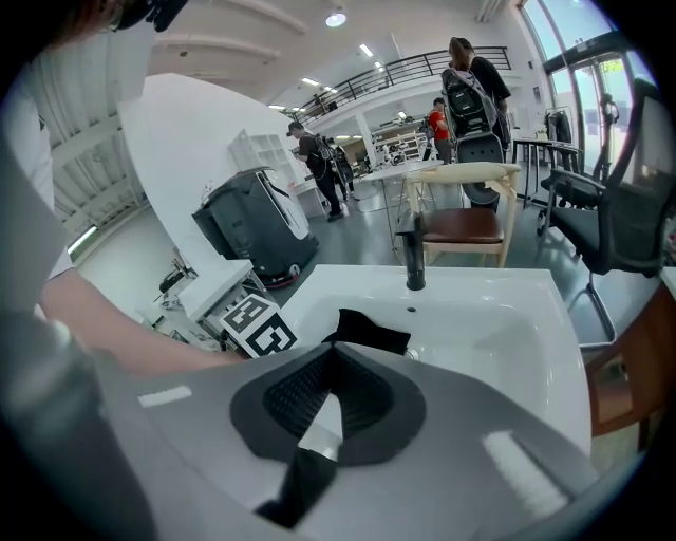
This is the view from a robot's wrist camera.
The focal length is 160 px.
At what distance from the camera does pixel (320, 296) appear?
~18.3 in
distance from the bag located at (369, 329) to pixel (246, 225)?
~49.5 in
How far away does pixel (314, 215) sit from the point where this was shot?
~125.4 in
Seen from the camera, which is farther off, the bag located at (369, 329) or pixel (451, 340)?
the bag located at (369, 329)
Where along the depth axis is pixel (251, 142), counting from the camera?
~75.6 in
